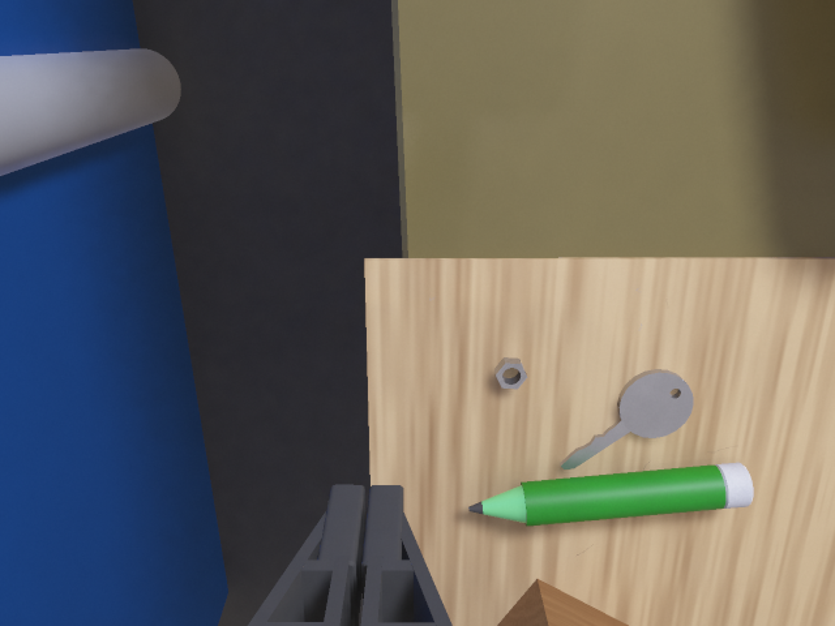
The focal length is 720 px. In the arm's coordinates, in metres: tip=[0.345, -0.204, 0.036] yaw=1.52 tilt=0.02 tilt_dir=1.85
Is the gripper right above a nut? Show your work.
Nut: pixel (510, 381)
Going straight down, the gripper lands at: (383, 322)
Offset right in the image ~ 0.044 m
Offset up in the image ~ -0.022 m
Image right, in the arm's axes = (cos(yaw), sin(yaw)) = (cos(1.52), sin(1.52)) = (0.051, 0.999)
Image up, in the arm's axes = (-sin(yaw), cos(yaw)) = (-0.999, 0.051)
Move = offset right * image right + offset up * image up = 0.044 * (0.051, 0.999) + (-0.022) * (-0.999, 0.051) = (0.024, 0.043) m
Goal = tip + move = (0.345, -0.204) + (0.024, 0.043) = (0.369, -0.161) m
Distance to move = sqrt(0.024**2 + 0.043**2) = 0.049 m
Lined up (within 0.02 m)? 0.049 >= 0.02, so no
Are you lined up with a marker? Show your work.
Marker: pixel (622, 494)
Going straight down, the gripper lands at: (383, 322)
Offset right in the image ~ 0.084 m
Offset up in the image ~ -0.061 m
Image right, in the arm's axes = (cos(yaw), sin(yaw)) = (cos(1.52), sin(1.52)) = (0.051, 0.999)
Image up, in the arm's axes = (-sin(yaw), cos(yaw)) = (-0.999, 0.051)
Move = offset right * image right + offset up * image up = 0.084 * (0.051, 0.999) + (-0.061) * (-0.999, 0.051) = (0.065, 0.081) m
Goal = tip + move = (0.345, -0.204) + (0.065, 0.081) = (0.410, -0.123) m
Distance to move = sqrt(0.065**2 + 0.081**2) = 0.104 m
Lined up (within 0.02 m)? 0.104 >= 0.02, so no
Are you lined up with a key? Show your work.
Key: pixel (642, 412)
Going straight down, the gripper lands at: (383, 322)
Offset right in the image ~ 0.092 m
Offset up in the image ~ -0.034 m
Image right, in the arm's axes = (cos(yaw), sin(yaw)) = (cos(1.52), sin(1.52)) = (0.051, 0.999)
Image up, in the arm's axes = (-sin(yaw), cos(yaw)) = (-0.999, 0.051)
Move = offset right * image right + offset up * image up = 0.092 * (0.051, 0.999) + (-0.034) * (-0.999, 0.051) = (0.039, 0.090) m
Goal = tip + move = (0.345, -0.204) + (0.039, 0.090) = (0.384, -0.114) m
Distance to move = sqrt(0.039**2 + 0.090**2) = 0.098 m
Lined up (within 0.02 m)? 0.098 >= 0.02, so no
